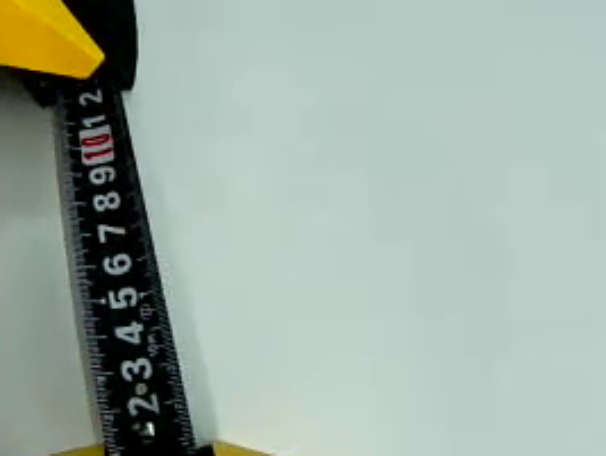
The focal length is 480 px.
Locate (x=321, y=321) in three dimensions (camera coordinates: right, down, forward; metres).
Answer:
(0.006, 0.029, 0.148)

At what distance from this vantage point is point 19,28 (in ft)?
0.324

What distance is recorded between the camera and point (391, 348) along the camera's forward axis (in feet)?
0.493

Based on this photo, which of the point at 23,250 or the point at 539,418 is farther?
the point at 539,418

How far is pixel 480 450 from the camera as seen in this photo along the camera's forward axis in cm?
14.6

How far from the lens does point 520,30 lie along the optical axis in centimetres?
22.2

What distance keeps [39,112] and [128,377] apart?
0.104 metres

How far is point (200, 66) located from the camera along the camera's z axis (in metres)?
0.169

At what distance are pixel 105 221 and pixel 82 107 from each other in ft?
0.119

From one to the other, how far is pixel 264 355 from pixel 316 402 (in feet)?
0.072

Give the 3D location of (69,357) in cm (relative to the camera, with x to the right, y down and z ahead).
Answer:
(-6.7, 4.0, 12.6)

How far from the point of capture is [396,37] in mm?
196

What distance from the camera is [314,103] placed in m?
0.174

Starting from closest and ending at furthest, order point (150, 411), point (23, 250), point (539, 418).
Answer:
point (150, 411) → point (23, 250) → point (539, 418)

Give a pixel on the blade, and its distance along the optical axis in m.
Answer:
[114, 286], 0.112 m

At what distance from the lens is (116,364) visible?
10.6cm

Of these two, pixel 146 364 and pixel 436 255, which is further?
pixel 436 255

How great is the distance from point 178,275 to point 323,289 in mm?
46
